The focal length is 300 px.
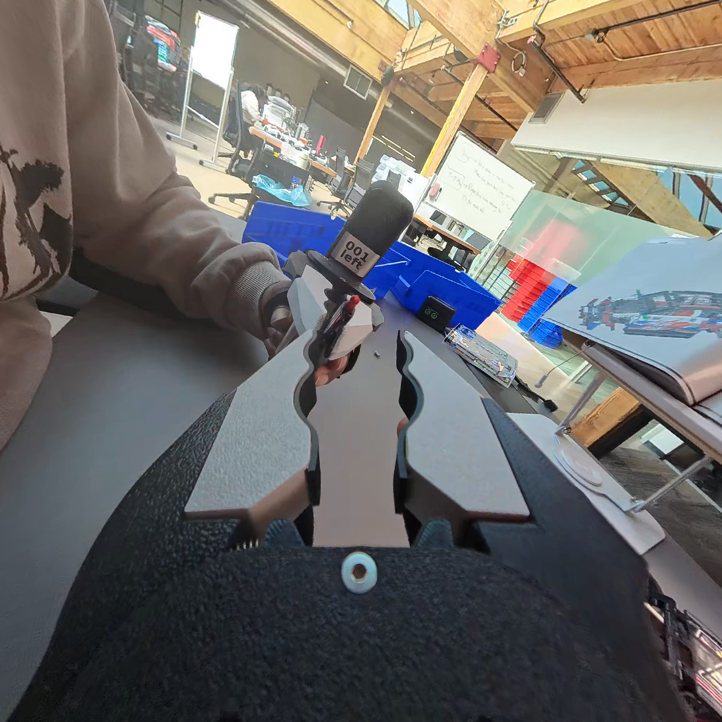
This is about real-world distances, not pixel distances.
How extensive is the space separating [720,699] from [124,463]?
0.39 metres

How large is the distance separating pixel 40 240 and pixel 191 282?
13.3 cm

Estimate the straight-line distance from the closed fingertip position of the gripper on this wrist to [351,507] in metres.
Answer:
0.17

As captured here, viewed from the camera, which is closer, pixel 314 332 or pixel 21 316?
pixel 314 332

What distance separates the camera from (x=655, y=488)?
2.31 meters

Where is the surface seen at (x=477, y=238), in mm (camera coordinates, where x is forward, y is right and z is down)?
(3927, 1504, -1592)

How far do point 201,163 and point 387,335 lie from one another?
460.5cm

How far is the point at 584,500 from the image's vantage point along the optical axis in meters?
0.06

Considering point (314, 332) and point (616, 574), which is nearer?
point (616, 574)

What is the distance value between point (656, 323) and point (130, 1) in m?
6.55

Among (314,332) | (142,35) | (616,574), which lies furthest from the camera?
(142,35)

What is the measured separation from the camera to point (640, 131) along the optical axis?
12.022ft

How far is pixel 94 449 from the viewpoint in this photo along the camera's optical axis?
0.20 m

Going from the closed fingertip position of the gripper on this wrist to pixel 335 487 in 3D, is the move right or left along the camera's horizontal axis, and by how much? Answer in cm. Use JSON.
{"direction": "left", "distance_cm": 2.1}

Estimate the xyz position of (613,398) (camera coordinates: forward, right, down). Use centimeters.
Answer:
(221.8, 184.6, 27.1)

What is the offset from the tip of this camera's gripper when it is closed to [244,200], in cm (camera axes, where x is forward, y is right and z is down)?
(328.7, -132.2, -180.7)

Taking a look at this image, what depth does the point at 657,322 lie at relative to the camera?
381 mm

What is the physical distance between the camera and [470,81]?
457.6 cm

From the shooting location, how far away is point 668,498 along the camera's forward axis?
90.02 inches

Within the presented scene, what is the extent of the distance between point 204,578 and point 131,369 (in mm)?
273

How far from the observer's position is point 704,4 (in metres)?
2.80

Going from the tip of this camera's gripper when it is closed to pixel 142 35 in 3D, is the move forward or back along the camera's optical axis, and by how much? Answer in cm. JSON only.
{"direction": "forward", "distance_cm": 343.6}

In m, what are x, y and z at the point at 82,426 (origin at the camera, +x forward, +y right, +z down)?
(0.206, -0.190, 0.045)

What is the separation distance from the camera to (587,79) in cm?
424.8

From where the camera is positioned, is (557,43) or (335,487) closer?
(335,487)

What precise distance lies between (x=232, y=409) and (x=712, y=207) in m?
5.58

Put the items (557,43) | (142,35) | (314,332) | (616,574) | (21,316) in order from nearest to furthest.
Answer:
1. (616,574)
2. (314,332)
3. (21,316)
4. (142,35)
5. (557,43)
